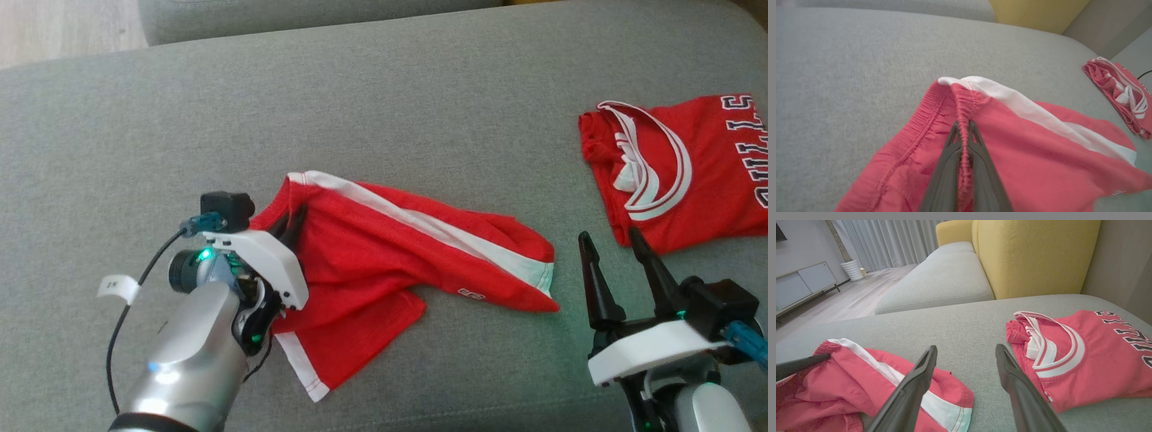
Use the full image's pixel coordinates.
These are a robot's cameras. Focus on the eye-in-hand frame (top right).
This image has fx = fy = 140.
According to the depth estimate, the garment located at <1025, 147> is 0.12 metres from the camera.
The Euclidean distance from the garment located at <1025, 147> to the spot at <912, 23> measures 0.24 metres.
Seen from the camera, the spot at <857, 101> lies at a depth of 0.13 metres.
